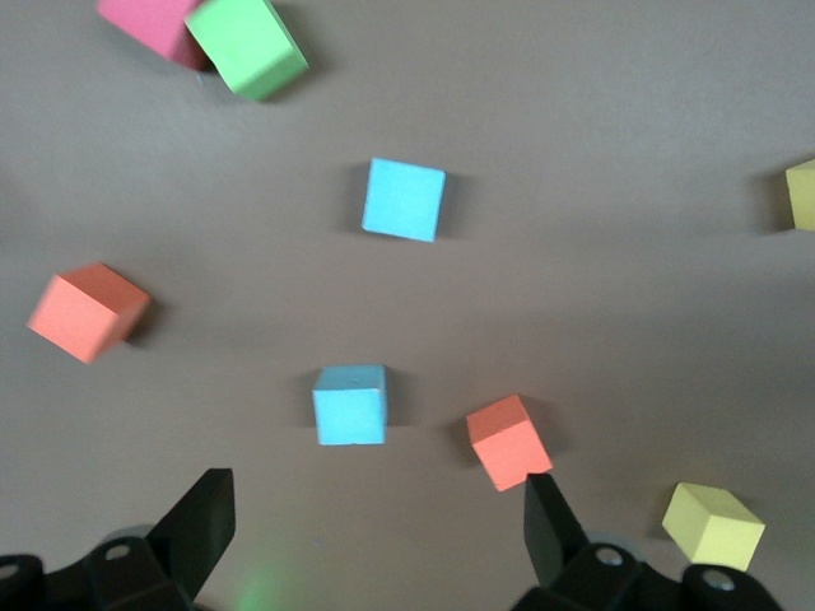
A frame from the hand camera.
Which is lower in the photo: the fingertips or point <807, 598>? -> point <807, 598>
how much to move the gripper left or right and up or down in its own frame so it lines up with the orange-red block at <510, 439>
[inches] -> right 4.1, down 3.6
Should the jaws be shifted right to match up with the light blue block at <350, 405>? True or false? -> false
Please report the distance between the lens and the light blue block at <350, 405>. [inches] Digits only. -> 18.4
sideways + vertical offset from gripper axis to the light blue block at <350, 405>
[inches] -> left 1.9, down 2.1
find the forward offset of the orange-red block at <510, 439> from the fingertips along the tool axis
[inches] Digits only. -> 12.1
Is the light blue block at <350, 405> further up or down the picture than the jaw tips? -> up
